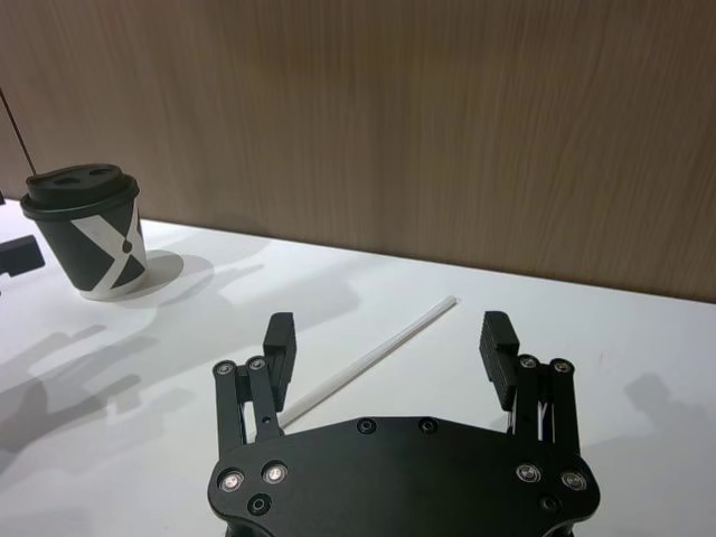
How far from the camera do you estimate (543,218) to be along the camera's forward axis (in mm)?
385

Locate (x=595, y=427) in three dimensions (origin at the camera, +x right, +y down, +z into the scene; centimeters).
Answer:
(15.1, 10.2, 27.9)

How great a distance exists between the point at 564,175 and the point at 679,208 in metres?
0.09

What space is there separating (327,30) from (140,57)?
20.9 centimetres

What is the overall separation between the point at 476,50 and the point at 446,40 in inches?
0.96

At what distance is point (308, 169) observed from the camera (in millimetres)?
439

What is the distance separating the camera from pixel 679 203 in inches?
13.59

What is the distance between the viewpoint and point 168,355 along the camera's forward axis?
33.7 cm

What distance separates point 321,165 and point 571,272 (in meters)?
0.26

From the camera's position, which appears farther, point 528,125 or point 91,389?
point 528,125

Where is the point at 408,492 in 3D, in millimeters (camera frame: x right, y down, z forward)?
(11, 53, 103)

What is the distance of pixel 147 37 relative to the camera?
0.43 meters

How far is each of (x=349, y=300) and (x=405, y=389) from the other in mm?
111

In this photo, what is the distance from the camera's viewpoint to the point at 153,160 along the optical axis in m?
0.50

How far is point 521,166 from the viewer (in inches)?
14.61

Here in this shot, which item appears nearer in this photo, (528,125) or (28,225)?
(528,125)

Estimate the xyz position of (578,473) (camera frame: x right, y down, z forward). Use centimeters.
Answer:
(5.3, 5.0, 10.6)

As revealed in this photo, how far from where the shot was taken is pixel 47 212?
342mm

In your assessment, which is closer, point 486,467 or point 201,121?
point 486,467

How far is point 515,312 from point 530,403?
245 millimetres

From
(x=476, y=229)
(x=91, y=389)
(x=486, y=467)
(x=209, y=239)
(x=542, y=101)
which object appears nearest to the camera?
(x=486, y=467)

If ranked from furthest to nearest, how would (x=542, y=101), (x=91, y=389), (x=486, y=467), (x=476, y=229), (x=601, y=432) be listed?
1. (x=476, y=229)
2. (x=542, y=101)
3. (x=91, y=389)
4. (x=601, y=432)
5. (x=486, y=467)

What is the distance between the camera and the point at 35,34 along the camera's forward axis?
0.47 metres
